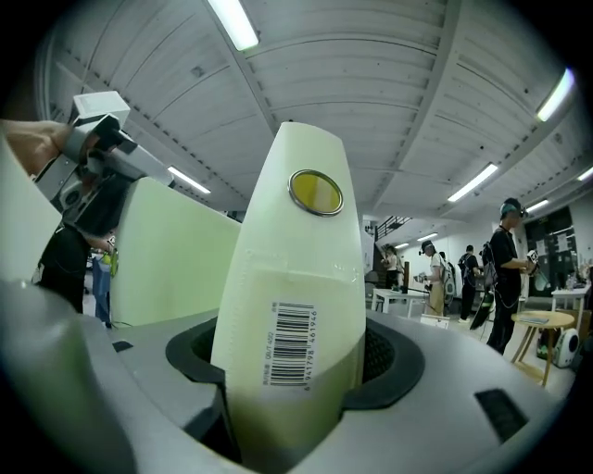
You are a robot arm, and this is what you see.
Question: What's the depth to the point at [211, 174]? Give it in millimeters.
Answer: I'd estimate 2898 mm.

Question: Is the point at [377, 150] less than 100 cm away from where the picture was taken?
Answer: No.

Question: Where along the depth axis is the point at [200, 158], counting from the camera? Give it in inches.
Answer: About 93.7 in from the camera.

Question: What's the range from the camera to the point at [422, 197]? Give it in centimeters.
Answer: It's 266.6 cm away.

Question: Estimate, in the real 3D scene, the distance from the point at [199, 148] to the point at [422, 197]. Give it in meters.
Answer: Looks like 4.993 m.

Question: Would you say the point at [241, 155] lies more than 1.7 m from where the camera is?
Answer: Yes.

